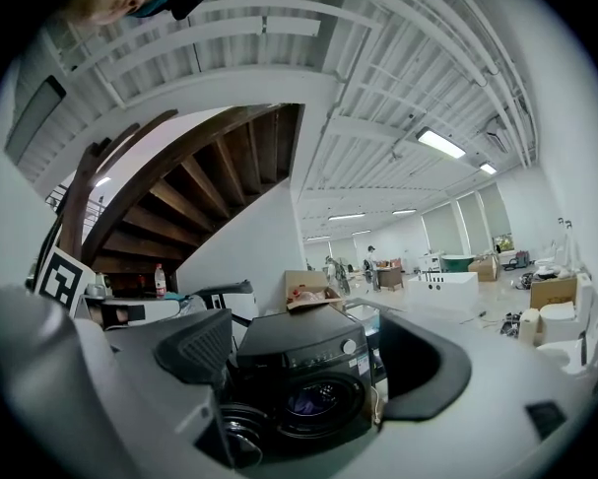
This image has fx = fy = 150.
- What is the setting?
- A large, cluttered indoor room.
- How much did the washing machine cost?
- Can't tell from the photo.
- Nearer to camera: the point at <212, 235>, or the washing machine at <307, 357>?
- The washing machine at <307, 357>
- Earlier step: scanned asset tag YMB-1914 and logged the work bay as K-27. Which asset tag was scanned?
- The scanned asset tag was YMB-1914.
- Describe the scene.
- A fisheye view shows a large, bright room with white walls and a white ceiling with exposed beams and pipes. A dark wooden staircase rises on the left, and a dark front-loading washing machine sits in the foreground between the gripper's jaws. Boxes, furniture and assorted clutter fill the background.
